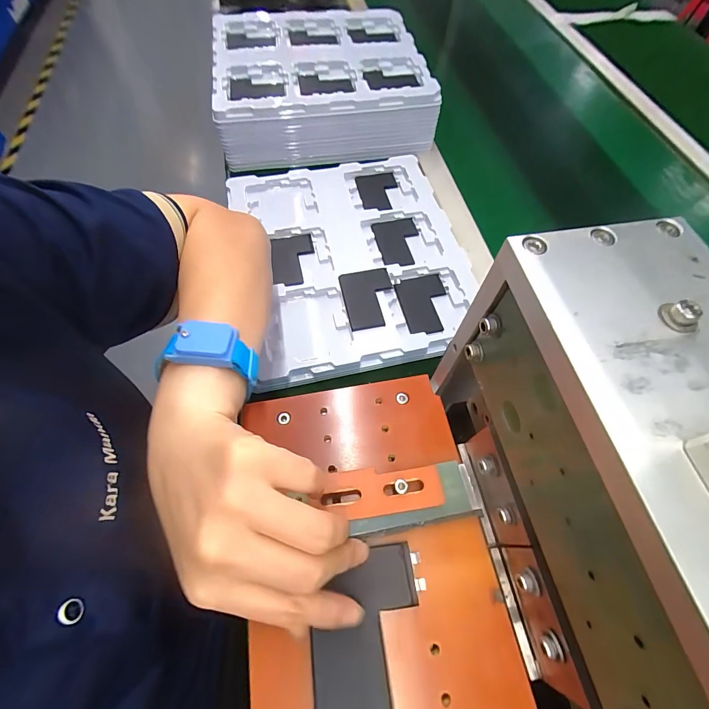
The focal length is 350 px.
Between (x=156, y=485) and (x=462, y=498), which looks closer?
(x=156, y=485)

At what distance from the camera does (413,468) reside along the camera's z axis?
219mm

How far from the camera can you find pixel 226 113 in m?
0.47

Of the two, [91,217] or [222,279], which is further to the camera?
[222,279]

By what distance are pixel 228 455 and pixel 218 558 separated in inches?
1.58

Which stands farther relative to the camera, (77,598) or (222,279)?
(222,279)

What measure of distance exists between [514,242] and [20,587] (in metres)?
0.27

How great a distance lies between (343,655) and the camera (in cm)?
17.9

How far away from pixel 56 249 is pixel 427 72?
0.55 meters

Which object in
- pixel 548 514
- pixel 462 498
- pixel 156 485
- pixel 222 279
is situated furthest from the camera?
pixel 222 279

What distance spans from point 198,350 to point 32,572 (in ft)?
0.44

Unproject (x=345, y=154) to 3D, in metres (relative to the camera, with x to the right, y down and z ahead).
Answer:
(-0.014, -0.304, 0.534)

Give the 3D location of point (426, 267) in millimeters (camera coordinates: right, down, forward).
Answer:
(88, -106, 427)

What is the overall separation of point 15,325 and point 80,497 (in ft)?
0.34

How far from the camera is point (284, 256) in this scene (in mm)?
437

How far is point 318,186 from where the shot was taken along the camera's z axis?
1.633 ft

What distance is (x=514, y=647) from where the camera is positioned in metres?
0.18

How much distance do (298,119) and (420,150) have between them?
0.645 ft

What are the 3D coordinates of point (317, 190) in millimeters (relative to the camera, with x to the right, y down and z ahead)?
(-51, -230, 494)

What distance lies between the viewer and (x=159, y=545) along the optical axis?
230 millimetres

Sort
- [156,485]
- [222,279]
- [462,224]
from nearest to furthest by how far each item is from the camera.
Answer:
1. [156,485]
2. [222,279]
3. [462,224]

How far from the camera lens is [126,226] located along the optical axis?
240 millimetres

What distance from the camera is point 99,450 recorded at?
0.22m
